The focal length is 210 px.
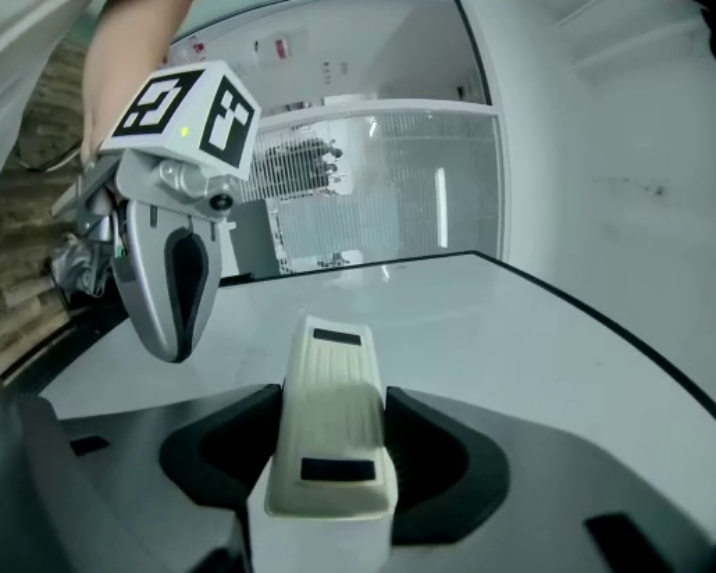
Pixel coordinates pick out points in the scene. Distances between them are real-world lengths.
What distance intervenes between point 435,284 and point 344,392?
300 mm

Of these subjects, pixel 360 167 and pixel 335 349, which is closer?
pixel 335 349

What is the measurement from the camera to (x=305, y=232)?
112.1 centimetres

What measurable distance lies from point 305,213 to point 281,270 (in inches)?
14.12

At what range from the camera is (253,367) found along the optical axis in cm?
20.2

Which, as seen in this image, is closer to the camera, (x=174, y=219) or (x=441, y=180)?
(x=174, y=219)

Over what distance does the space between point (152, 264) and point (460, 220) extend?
4.452 feet

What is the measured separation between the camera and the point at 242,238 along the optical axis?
42.83 inches

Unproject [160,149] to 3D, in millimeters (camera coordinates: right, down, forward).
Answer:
(-101, -73, 71)

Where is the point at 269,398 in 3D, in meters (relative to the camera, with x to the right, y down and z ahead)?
(-0.036, 0.046, 0.075)

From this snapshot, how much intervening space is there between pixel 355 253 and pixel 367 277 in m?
0.788

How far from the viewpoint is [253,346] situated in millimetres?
235

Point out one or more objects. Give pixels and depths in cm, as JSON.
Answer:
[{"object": "eraser", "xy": [332, 378], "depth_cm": 9.9}]

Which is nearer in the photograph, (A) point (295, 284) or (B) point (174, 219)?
(B) point (174, 219)

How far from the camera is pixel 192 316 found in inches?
5.08

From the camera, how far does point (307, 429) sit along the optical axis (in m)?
0.077

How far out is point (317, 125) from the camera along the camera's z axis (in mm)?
933

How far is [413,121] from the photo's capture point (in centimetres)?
96.3
